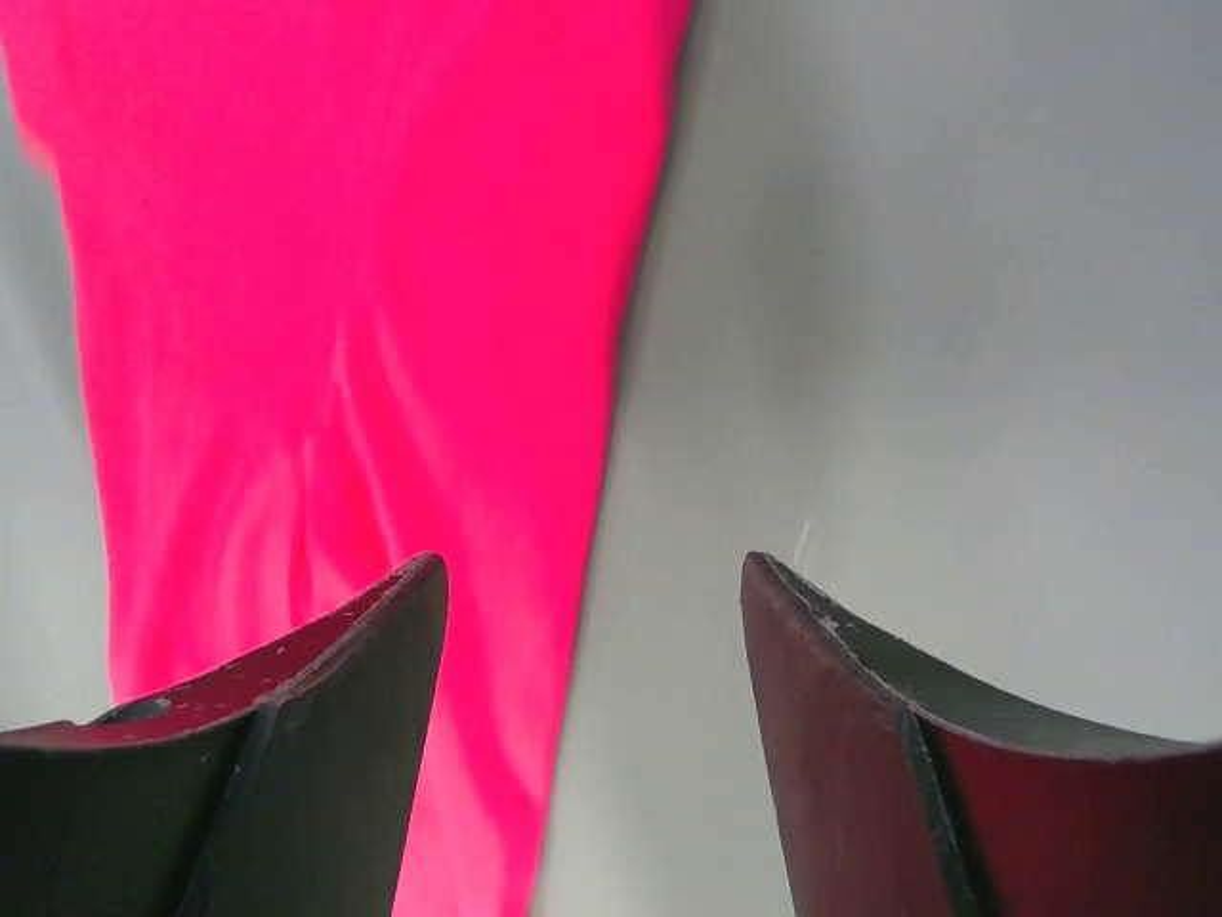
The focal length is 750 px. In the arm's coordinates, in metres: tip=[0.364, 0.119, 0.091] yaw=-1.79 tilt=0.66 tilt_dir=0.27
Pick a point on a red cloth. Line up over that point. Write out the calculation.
Red cloth: at (358, 218)
Spot straight below the gripper: (685, 463)
Offset right in the image: about -0.096 m
Offset up in the image: about 0.068 m
Image right, in the arm's axes = (cos(yaw), sin(yaw)) = (cos(-1.79), sin(-1.79)) = (-0.217, -0.976)
Image up, in the arm's axes = (-sin(yaw), cos(yaw)) = (0.976, -0.217)
Move = offset right * image right + offset up * image up = -0.096 * (-0.217, -0.976) + 0.068 * (0.976, -0.217) = (0.087, 0.079) m
Target = tip + move = (0.364, 0.119) + (0.087, 0.079) = (0.451, 0.198) m
Length of the move = sqrt(0.087^2 + 0.079^2) = 0.118 m
Lined up before moving (within 0.02 m)? 0.118 >= 0.02, so no
